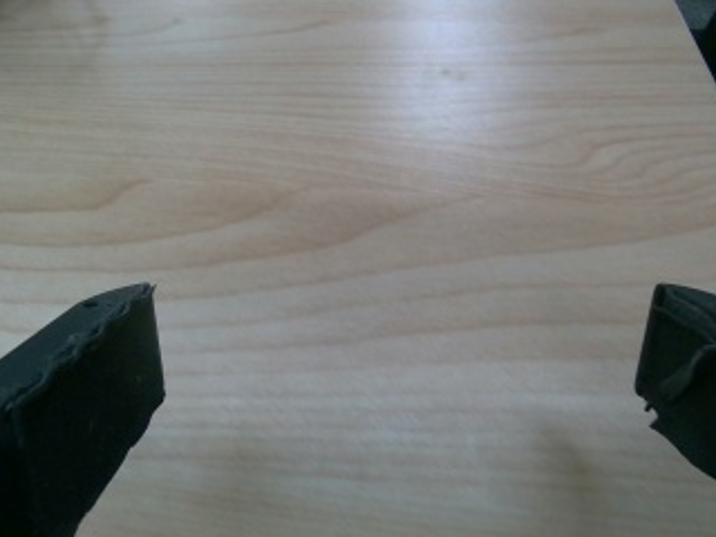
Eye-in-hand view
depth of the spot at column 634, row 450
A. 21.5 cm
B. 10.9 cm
B. 10.9 cm
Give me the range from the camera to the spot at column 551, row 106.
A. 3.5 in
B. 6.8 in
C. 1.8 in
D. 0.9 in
B. 6.8 in
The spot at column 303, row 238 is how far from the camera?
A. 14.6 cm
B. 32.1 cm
A. 14.6 cm
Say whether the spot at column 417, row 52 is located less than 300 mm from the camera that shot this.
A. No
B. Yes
B. Yes
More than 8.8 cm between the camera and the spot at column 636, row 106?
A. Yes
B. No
A. Yes
